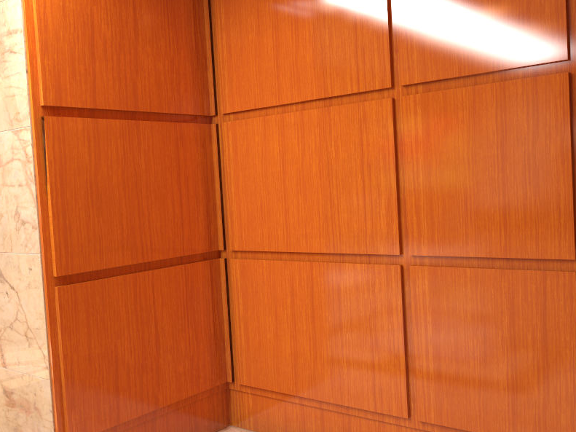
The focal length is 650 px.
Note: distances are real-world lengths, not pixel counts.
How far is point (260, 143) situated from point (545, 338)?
1.78 meters

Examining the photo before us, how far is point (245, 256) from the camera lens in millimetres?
3763

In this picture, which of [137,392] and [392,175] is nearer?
[392,175]

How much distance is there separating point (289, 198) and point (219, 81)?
84 centimetres

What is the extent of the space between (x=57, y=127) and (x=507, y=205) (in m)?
2.08

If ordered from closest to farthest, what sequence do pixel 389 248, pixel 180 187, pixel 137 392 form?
1. pixel 389 248
2. pixel 137 392
3. pixel 180 187

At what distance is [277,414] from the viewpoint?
3.71 m

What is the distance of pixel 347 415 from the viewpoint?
3397 mm

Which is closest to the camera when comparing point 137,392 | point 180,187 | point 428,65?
point 428,65

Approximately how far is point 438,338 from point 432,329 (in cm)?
5

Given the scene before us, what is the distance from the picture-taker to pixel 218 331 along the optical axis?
3.86m

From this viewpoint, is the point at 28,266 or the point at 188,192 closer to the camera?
the point at 28,266

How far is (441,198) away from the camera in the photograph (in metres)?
2.93

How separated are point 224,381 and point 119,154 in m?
1.51

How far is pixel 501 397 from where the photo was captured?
2828 mm

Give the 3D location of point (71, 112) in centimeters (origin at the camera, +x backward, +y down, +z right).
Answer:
(-314, -50, -105)

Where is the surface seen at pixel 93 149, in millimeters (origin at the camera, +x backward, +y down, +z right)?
(-3202, -328, -962)

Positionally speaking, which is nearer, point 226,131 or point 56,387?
point 56,387

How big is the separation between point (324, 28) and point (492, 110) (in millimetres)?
997

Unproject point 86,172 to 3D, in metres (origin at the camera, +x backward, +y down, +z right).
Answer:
(-3.17, -0.21, -0.99)

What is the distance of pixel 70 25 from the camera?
3.11 m

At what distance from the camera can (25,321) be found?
10.3ft

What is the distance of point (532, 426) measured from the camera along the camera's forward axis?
9.02ft
